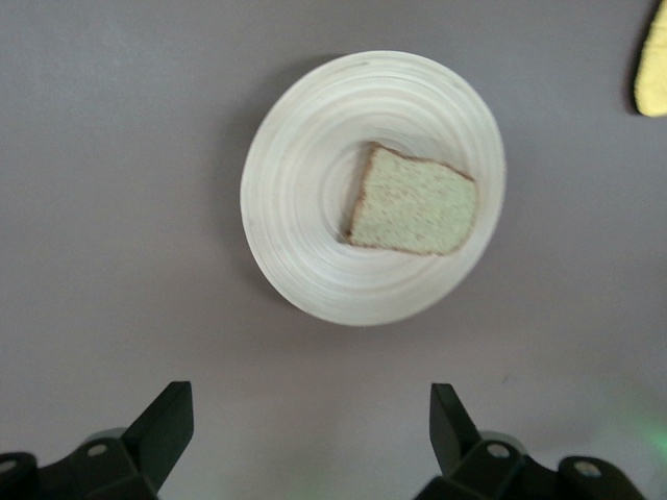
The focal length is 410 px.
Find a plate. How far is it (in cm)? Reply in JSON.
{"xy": [399, 99], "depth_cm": 42.5}
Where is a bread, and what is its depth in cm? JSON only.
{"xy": [415, 207], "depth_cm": 46.4}
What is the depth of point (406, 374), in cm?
59.1
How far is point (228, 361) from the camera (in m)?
0.509
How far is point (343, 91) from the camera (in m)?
0.402
